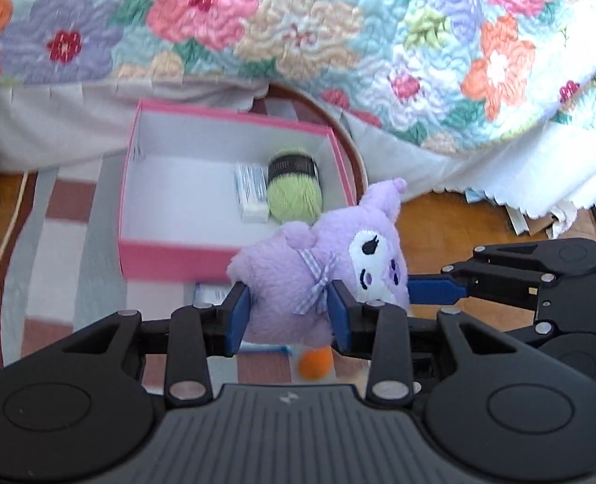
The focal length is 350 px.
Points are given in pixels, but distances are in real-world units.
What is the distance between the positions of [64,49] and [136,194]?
221 millimetres

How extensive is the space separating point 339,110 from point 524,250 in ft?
1.22

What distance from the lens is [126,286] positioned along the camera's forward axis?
0.38 metres

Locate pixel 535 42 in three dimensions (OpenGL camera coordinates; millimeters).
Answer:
(382, 303, -381)

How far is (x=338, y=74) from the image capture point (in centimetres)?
41.1

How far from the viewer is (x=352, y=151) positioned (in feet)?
1.72

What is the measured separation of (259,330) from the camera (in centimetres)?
14.5

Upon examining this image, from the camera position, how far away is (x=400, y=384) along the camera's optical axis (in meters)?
0.07

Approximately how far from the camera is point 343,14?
1.059 ft

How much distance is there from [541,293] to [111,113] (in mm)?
504

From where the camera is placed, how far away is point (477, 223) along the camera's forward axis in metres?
0.75

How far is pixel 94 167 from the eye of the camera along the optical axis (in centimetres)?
42.6

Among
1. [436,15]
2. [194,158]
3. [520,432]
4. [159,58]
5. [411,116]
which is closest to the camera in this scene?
[520,432]

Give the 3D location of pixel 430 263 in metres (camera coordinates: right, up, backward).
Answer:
(0.250, -0.044, -0.618)

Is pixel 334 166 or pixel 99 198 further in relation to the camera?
pixel 334 166

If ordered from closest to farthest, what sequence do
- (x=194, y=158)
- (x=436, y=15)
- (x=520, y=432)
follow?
(x=520, y=432), (x=436, y=15), (x=194, y=158)

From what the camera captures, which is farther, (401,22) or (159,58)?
(159,58)

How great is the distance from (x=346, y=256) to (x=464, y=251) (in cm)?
62.1

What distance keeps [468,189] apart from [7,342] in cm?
88.4

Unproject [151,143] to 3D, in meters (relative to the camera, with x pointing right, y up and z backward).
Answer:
(-0.209, 0.138, -0.447)

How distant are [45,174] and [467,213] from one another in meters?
0.84

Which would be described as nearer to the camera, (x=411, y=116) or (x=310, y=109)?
(x=411, y=116)

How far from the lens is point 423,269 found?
0.60m
